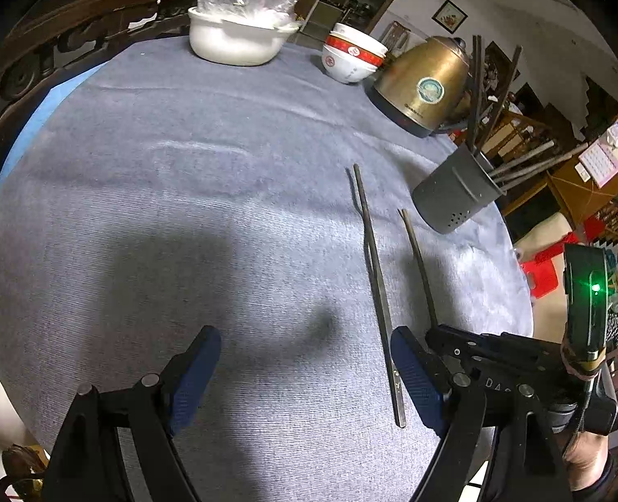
If I'm looking through this camera, how far away is the point at (240, 456)?

The depth is 101 millimeters.

distance from camera to the brass-coloured metal kettle?

That's 341 millimeters.

Find the grey-blue ribbed cloth. Give the pixel, then the depth in mm.

(222, 186), 180 millimeters

